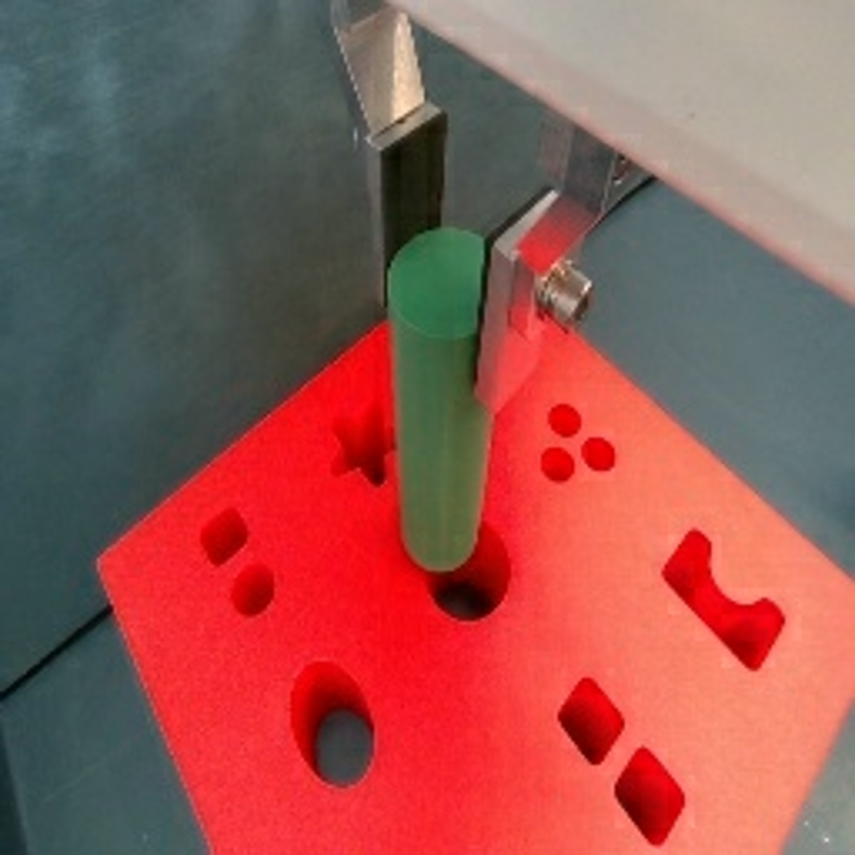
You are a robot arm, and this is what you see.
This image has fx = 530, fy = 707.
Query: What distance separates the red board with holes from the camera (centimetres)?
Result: 19.8
